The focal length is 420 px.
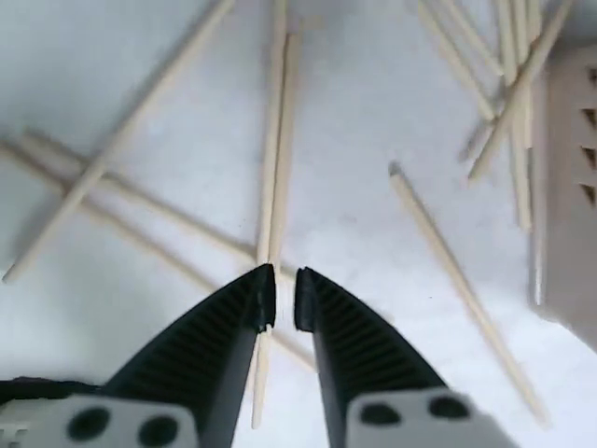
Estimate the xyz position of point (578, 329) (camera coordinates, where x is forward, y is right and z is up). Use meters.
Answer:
(0.193, 0.129, -0.050)

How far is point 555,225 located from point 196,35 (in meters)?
0.178

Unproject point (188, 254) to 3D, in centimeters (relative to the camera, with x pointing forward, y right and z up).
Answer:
(19.6, -4.8, -1.6)

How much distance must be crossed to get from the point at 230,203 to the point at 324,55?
7.3 cm

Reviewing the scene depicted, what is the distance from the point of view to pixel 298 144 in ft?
0.601

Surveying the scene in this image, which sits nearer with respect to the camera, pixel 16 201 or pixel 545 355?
pixel 16 201

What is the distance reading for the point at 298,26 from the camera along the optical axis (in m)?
0.169

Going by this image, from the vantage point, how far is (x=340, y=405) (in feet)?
0.275

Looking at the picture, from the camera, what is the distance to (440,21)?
0.566 feet

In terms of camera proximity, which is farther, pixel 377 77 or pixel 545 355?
pixel 545 355

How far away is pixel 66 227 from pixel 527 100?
0.207 meters

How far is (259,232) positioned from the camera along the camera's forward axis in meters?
0.195

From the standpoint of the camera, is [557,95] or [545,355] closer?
[557,95]

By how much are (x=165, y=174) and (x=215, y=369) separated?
0.111 meters

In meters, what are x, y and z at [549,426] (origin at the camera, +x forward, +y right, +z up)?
(0.247, 0.149, -0.120)

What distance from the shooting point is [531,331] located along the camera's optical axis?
0.736 feet

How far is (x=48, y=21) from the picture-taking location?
0.160 meters

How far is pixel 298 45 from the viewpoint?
171 millimetres

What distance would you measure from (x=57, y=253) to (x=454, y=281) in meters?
0.186

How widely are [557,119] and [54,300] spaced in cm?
23.8

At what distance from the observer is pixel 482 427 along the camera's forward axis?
2.90 inches
